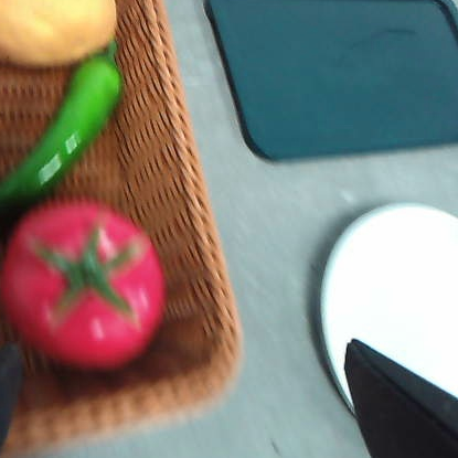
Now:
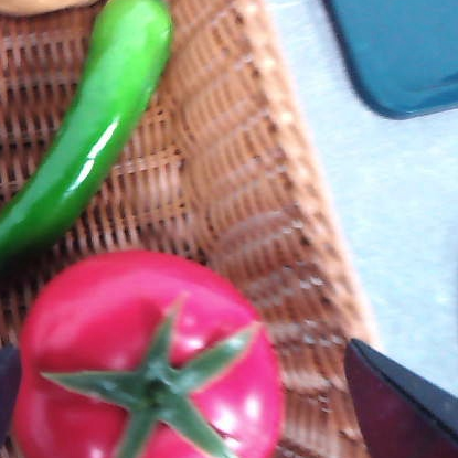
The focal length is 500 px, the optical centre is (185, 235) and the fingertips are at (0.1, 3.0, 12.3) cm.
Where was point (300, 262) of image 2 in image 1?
[187, 229]
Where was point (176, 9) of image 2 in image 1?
[126, 73]
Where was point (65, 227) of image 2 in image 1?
[39, 199]
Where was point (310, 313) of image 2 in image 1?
[193, 266]
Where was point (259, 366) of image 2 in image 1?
[150, 272]
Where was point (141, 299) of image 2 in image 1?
[85, 221]
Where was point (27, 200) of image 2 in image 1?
[15, 176]
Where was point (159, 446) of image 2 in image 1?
[88, 305]
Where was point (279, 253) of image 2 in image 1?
[176, 225]
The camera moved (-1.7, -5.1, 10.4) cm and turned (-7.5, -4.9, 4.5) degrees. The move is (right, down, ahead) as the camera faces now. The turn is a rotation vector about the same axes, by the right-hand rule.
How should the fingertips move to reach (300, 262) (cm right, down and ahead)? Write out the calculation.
In image 1: (187, 229)
Lens distortion: small
With the camera's turn undone = (187, 229) rotated by (7.5, 4.9, -4.5) degrees = (227, 161)
Parallax in y = 161 − 262 = -101 px
Pixels from centre = 161 − 235 = -74 px
Depth = (focal length × move down − pixels from centre × move ahead) / parallax = (500 × (-5.1) − (-74) × 10.4) / (-101) = (-2550 − (-769.6)) / (-101) = -1780.4 / (-101) = 17.6 cm
Right of the camera = (x − centre x) × depth / focal length = (300 − 185) × 17.6 / 500 = 4.0 cm
Down from the camera = (y − centre y) × depth / focal length = (262 − 235) × 17.6 / 500 = 1.0 cm
From the fingertips = (right, down, depth) − fingertips = (4.0, 1.0, 17.6) − (0.1, 3.0, 12.3) = (3.9, -2.0, 5.3) cm
Between the fingers? no
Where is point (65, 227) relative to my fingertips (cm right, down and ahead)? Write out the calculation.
In image 1: (39, 199)
Lens distortion: small
With the camera's turn undone = (39, 199) rotated by (7.5, 4.9, -4.5) degrees = (77, 144)
Parallax in y = 144 − 227 = -83 px
Pixels from centre = 144 − 235 = -91 px
Depth = (focal length × move down − pixels from centre × move ahead) / parallax = (500 × (-5.1) − (-91) × 10.4) / (-83) = (-2550 − (-946.4)) / (-83) = -1603.6 / (-83) = 19.3 cm
Right of the camera = (x − centre x) × depth / focal length = (65 − 185) × 19.3 / 500 = -4.6 cm
Down from the camera = (y − centre y) × depth / focal length = (227 − 235) × 19.3 / 500 = -0.3 cm
From the fingertips = (right, down, depth) − fingertips = (-4.6, -0.3, 19.3) − (0.1, 3.0, 12.3) = (-4.7, -3.3, 7.0) cm
Between the fingers? no
